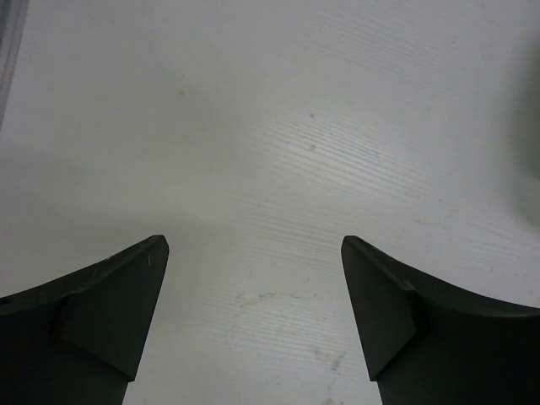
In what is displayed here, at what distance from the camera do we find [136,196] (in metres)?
0.23

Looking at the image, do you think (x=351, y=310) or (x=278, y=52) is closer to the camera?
(x=278, y=52)

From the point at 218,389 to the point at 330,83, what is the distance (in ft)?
0.84

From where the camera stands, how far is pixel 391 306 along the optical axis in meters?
0.09

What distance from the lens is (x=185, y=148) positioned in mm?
232

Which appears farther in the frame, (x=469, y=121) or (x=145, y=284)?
(x=469, y=121)

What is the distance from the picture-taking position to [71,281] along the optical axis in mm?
93

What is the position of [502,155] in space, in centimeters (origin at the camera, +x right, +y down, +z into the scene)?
(21.8, -4.7, 29.7)

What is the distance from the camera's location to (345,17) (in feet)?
0.81

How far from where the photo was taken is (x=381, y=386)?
10.1 centimetres

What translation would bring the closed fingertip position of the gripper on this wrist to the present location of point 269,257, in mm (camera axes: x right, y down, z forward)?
(9, 23, 107)

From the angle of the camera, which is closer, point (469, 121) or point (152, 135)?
point (152, 135)

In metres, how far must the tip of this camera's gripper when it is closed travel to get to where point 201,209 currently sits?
0.10

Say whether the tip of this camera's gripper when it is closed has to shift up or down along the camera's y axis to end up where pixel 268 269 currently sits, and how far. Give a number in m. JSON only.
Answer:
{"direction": "down", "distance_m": 0.032}

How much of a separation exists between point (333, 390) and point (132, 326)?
0.23 metres

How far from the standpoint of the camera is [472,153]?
0.29 meters

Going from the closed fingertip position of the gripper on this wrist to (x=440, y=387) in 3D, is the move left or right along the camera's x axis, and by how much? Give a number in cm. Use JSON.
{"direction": "right", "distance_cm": 4.2}

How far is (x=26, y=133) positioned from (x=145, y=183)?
0.08 m

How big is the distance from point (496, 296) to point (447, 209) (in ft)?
0.36

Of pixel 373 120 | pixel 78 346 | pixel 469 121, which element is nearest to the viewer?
pixel 78 346

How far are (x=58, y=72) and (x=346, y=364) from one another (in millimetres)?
310

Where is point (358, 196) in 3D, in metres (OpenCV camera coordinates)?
(0.077, -0.009, 0.268)

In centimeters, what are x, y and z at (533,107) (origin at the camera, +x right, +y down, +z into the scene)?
(24.7, -9.1, 29.8)

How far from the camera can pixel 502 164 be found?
298 mm

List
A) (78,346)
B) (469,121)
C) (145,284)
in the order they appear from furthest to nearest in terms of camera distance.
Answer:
(469,121) → (145,284) → (78,346)

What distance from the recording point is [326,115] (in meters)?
0.25

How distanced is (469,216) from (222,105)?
9.44 inches
